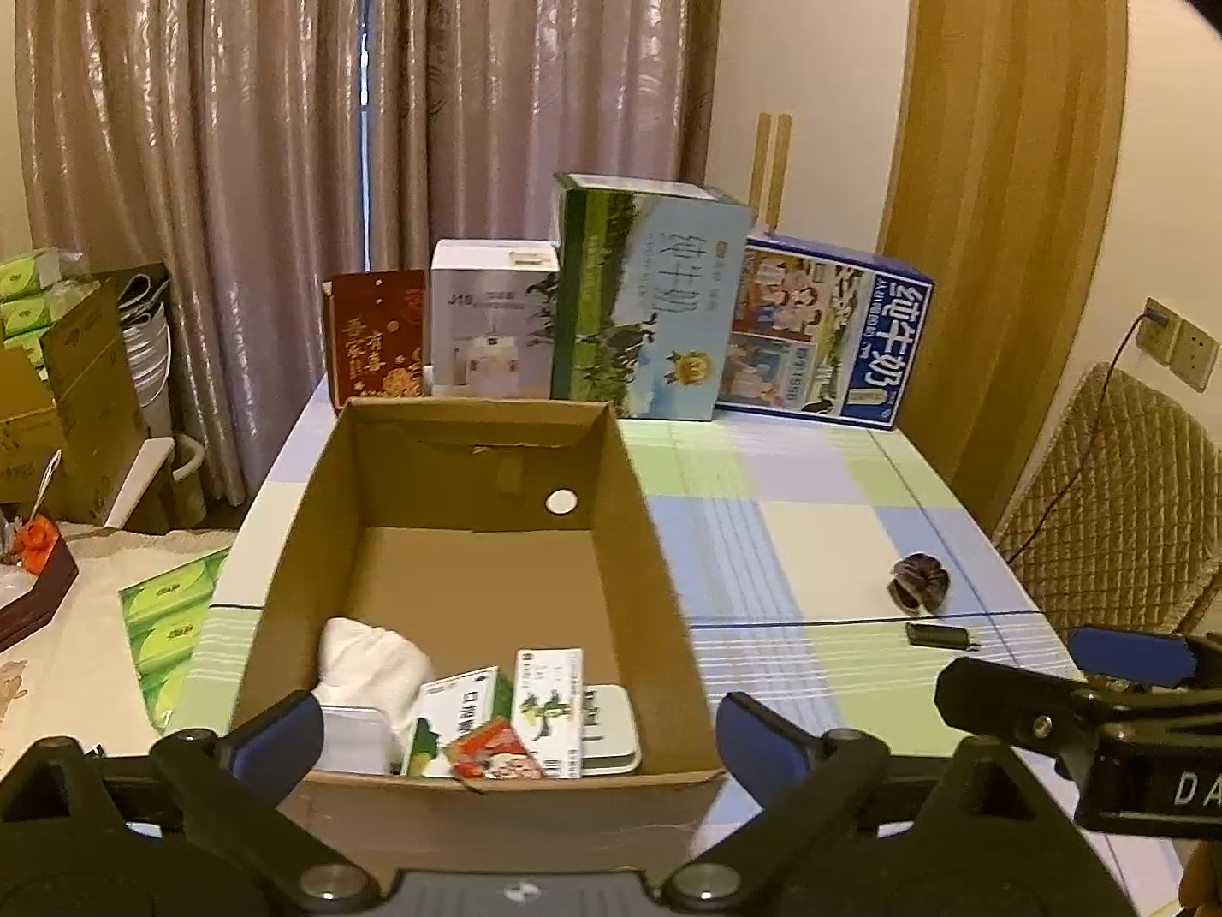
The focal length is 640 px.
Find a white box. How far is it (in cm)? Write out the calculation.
Position in the image: (490, 318)
Endpoints: (427, 316), (551, 321)
Size in the image = sqrt((551 - 427)**2 + (321 - 316)**2) = 124 px
Physical size ~ 13.4 cm
Depth = focal length * physical size / size in the image = 640 * 13.4 / 124 = 69.2 cm
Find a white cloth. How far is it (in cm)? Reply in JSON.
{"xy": [370, 664], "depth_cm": 38.2}
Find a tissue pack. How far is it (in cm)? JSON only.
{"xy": [169, 626], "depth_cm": 69.0}
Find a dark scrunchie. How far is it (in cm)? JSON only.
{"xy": [918, 583], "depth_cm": 49.9}
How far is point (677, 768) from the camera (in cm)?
30.1
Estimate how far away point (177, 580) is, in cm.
74.8
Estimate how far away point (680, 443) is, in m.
0.712
